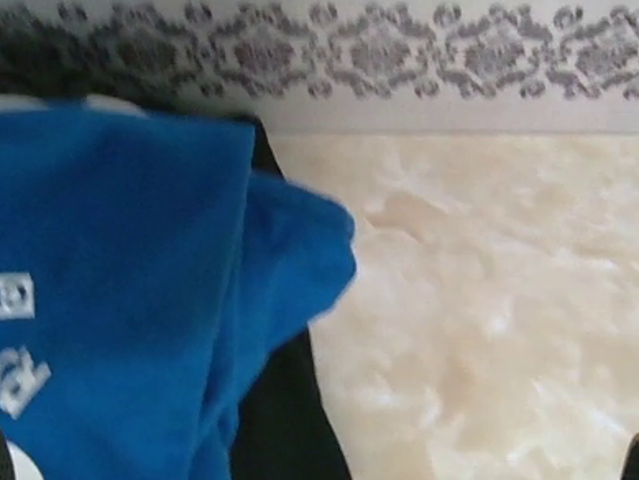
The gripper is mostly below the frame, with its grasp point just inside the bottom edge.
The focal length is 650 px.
Q: How far do the arm's fingertips sit from the blue t-shirt seen at (69, 276)?
A: 12.2 cm
